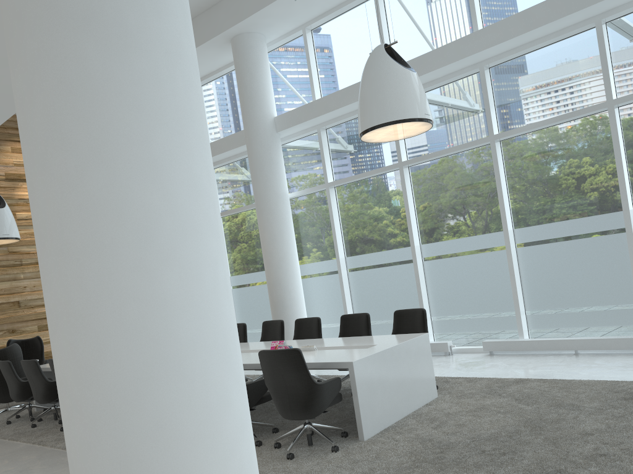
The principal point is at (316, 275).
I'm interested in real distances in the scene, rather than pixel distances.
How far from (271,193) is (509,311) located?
461 centimetres

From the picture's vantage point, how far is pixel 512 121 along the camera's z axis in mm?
7939

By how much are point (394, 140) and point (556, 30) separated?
106 inches

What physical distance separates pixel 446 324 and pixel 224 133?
6340 mm

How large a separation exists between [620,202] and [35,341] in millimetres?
11536

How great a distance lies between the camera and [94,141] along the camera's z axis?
1723 mm

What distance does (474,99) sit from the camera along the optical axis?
828 cm

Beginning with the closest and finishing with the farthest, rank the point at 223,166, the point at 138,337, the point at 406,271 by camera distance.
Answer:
the point at 138,337 < the point at 406,271 < the point at 223,166

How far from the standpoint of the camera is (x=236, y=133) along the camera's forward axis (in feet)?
35.6

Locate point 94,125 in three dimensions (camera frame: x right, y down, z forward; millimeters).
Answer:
(-697, -470, 1724)

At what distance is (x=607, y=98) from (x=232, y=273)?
7.86m

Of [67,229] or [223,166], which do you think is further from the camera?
[223,166]

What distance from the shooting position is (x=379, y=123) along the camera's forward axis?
6098 millimetres

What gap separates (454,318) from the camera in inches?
349

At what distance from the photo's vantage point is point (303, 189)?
10648 mm

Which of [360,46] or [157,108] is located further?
[360,46]

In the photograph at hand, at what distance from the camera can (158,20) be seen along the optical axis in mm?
1844

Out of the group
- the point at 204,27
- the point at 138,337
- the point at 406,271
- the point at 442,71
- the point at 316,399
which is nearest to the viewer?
the point at 138,337

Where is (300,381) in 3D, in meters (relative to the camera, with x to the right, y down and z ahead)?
(-0.14, 0.93, 4.74)

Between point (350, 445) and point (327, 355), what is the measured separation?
0.99 m

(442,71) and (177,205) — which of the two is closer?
(177,205)

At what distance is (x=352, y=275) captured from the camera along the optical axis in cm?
1011

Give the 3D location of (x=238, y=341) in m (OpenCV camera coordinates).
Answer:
(-0.29, 0.25, 2.05)
